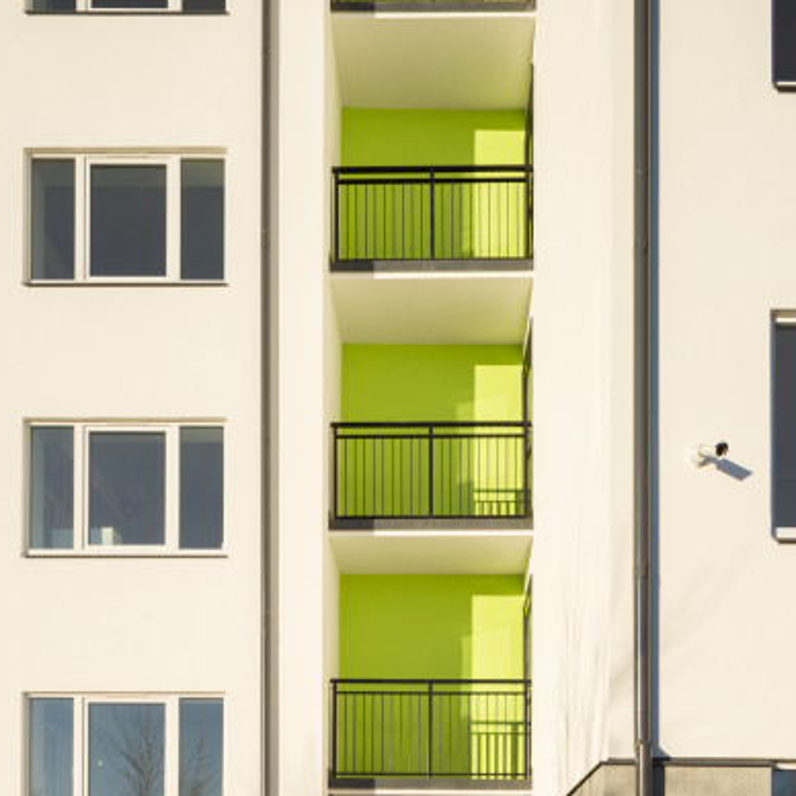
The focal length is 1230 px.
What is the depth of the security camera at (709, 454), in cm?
749.2
